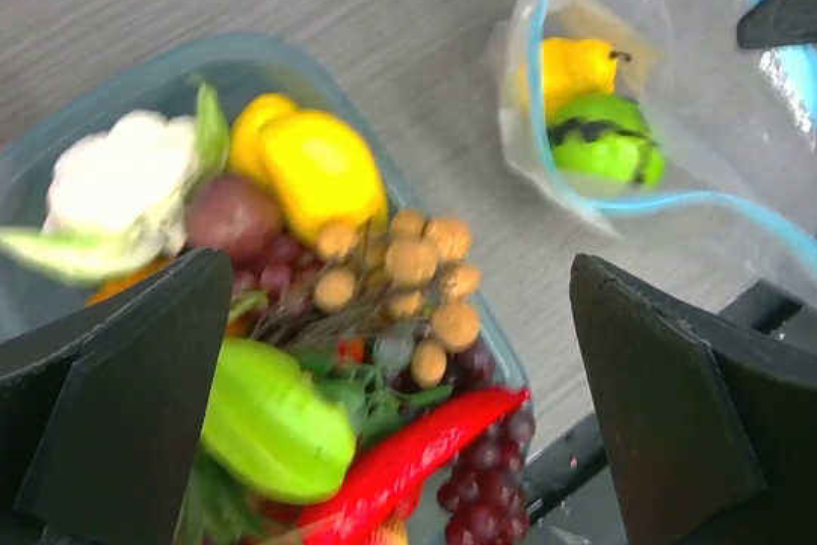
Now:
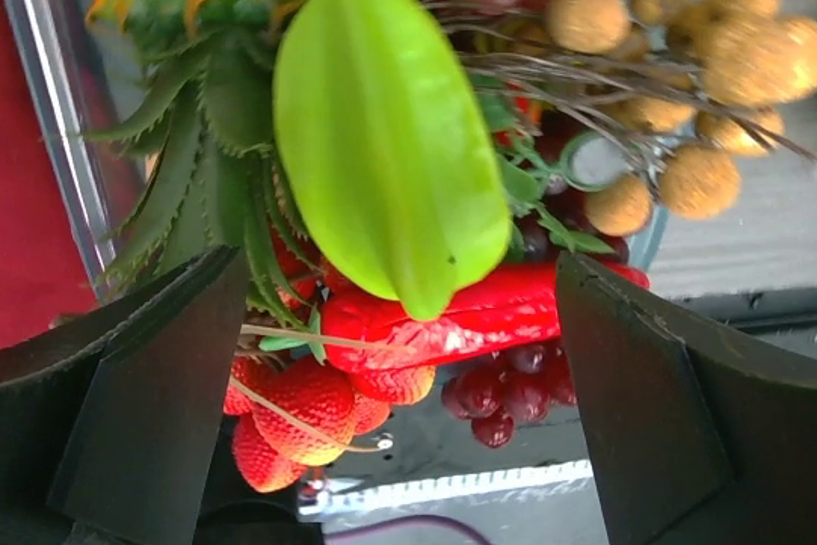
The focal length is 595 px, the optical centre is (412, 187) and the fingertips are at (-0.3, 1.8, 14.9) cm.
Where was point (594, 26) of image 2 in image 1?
[333, 292]
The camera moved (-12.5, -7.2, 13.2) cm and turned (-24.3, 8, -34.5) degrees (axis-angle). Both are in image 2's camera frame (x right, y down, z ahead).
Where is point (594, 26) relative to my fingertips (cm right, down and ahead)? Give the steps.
Match in image 1: (333, 292)
Lens distortion: small
Corrected for the turn = (333, 292) rotated by (24.3, -8, 34.5) degrees = (275, -45)
Disparity in x = 275 − 594 = -319 px
Pixels from centre = 275 − 412 = -137 px
Depth = (focal length × move right − pixels from centre × move ahead) ÷ disparity = (595 × (-12.5) − (-137) × 13.2) ÷ (-319) = (-7437.5 − (-1808.4)) ÷ (-319) = -5629.1 ÷ (-319) = 17.6 cm
Right of the camera = (x − centre x) × depth ÷ focal length = (594 − 412) × 17.6 ÷ 595 = 5.4 cm
Down from the camera = (y − centre y) × depth ÷ focal length = (26 − 187) × 17.6 ÷ 595 = -4.8 cm
Offset = (right, down, depth) − fingertips = (5.4, -4.8, 17.6) − (-0.3, 1.8, 14.9) = (5.7, -6.6, 2.7) cm
Would the fingertips close on that exact spot? no
